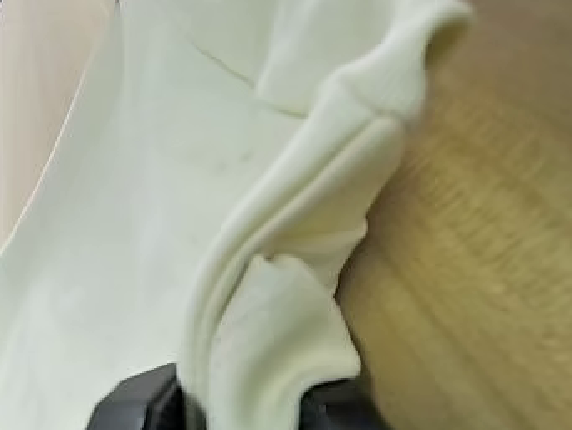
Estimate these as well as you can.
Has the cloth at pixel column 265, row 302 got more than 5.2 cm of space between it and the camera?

Yes.

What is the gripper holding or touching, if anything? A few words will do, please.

A bunched fold of pale cloth

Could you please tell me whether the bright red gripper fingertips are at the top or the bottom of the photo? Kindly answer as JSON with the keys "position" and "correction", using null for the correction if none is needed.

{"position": "bottom", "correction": "The gripper fingertips are black or dark grey, not bright red."}

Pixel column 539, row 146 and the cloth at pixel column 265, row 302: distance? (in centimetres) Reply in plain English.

5.7 cm

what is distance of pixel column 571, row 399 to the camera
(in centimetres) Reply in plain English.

Around 8.1 cm.

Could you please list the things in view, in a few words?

Pale cloth, wood-grained surface, dark gripper fingertips

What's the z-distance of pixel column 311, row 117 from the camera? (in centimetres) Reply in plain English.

Pixel column 311, row 117 sits about 9.4 cm away.

